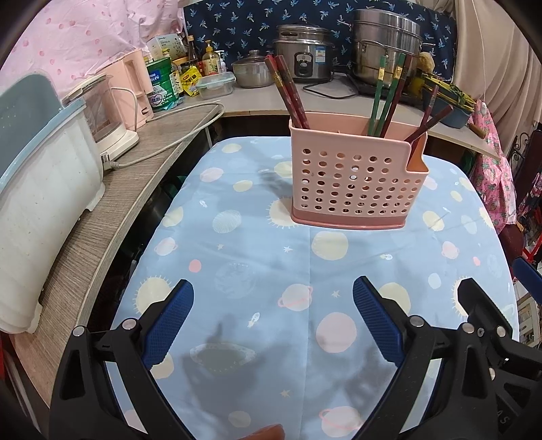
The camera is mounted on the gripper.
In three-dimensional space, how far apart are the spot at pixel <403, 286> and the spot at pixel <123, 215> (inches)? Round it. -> 16
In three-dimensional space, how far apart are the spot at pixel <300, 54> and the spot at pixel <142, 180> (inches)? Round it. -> 28
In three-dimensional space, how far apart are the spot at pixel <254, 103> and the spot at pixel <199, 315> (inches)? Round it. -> 23
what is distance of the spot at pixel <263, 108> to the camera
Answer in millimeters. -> 530
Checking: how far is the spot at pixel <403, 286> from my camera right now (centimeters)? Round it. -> 22
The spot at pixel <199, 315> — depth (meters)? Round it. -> 0.23
